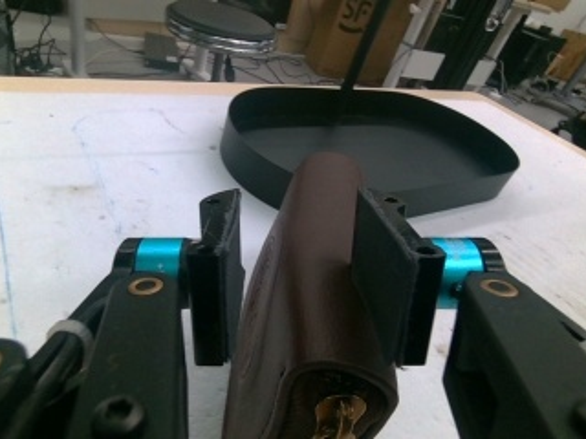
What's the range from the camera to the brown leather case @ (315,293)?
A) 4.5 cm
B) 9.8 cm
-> B
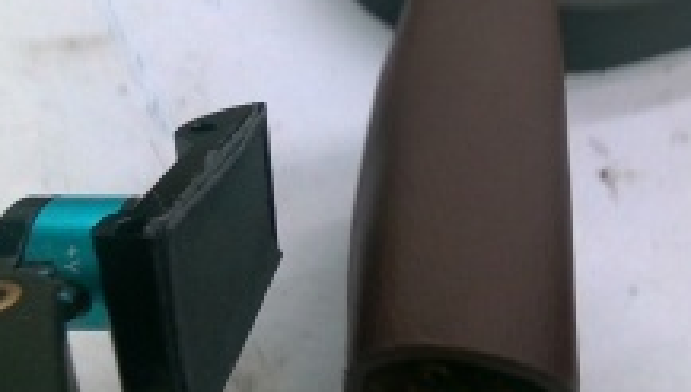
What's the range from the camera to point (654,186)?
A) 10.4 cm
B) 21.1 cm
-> B
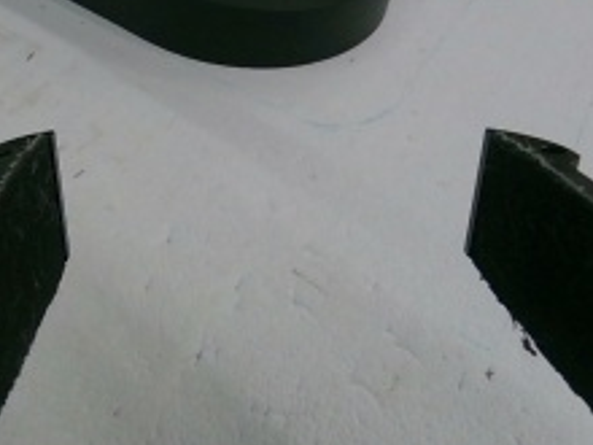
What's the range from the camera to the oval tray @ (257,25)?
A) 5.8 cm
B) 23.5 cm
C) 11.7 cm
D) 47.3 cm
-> B
